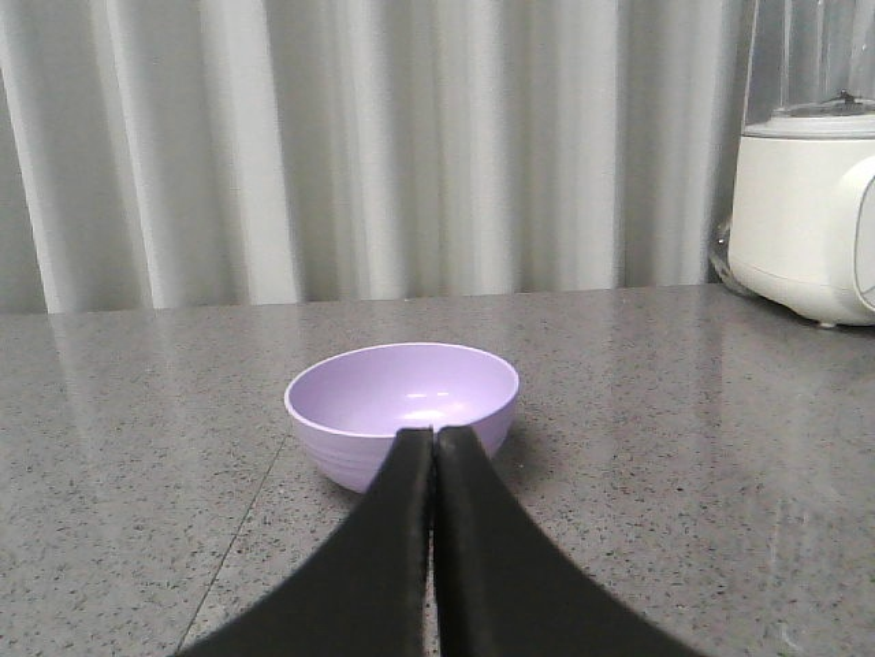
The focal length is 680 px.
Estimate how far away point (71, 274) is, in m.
0.793
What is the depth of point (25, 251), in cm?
82.1
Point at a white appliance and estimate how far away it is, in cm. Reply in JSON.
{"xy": [803, 208], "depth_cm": 57.9}
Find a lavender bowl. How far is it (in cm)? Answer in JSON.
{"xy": [347, 404], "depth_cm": 42.7}
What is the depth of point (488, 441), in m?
0.349
